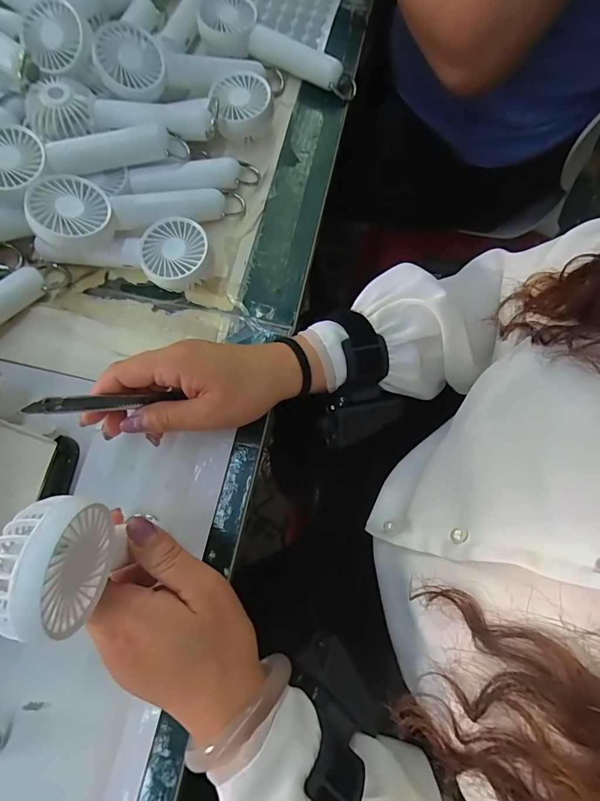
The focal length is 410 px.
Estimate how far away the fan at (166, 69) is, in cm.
36.3
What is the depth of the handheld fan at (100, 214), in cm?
33.1
